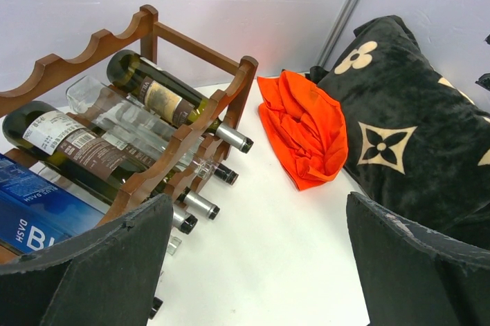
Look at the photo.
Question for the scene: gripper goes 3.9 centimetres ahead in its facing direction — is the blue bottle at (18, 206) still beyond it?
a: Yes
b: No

a

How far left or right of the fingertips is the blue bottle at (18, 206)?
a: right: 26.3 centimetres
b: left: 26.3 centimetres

b

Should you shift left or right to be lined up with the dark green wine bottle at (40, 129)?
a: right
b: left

b

